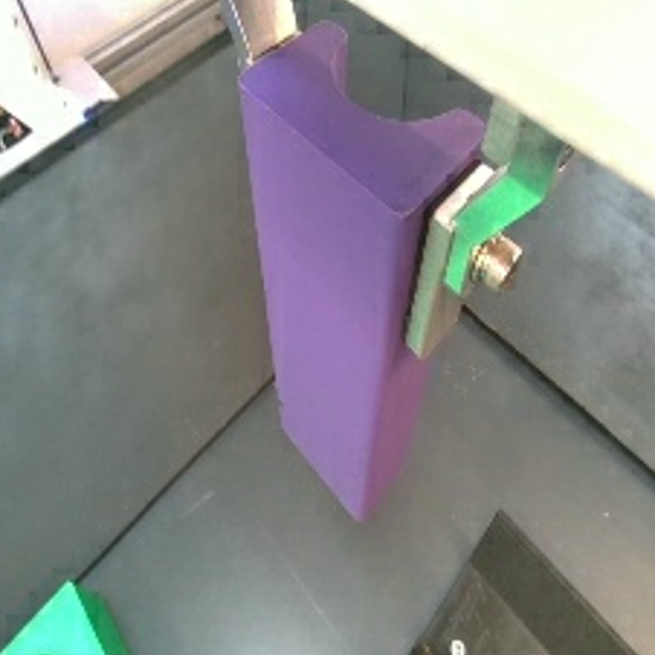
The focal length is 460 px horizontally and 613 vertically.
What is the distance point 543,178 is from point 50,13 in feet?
2.87

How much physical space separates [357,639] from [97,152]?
343mm

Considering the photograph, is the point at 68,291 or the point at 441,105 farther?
the point at 441,105

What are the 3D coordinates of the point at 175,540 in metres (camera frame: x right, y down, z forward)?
(-0.126, 0.133, 0.371)

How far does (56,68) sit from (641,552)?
2.881 feet

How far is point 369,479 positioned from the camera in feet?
0.67

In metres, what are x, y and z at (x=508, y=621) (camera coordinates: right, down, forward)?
(0.132, 0.161, 0.326)

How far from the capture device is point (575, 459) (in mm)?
385

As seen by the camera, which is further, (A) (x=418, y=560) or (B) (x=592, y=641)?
(A) (x=418, y=560)

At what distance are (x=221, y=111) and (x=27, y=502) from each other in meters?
0.28

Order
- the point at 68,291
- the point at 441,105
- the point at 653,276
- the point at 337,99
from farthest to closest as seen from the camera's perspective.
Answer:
the point at 441,105, the point at 653,276, the point at 68,291, the point at 337,99

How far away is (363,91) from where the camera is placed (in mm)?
461

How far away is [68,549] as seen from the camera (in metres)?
0.35

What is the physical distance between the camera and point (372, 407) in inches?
6.76

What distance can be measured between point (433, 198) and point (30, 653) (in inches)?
13.41

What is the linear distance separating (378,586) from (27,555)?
26.9 centimetres

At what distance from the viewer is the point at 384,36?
470 millimetres

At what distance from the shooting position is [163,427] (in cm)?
38.1

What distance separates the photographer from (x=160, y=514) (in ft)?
1.25

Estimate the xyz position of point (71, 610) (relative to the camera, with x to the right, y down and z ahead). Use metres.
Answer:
(-0.176, 0.146, 0.303)

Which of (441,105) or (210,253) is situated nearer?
(210,253)

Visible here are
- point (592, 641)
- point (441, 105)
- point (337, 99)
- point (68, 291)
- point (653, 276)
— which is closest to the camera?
point (337, 99)

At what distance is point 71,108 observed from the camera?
506 millimetres
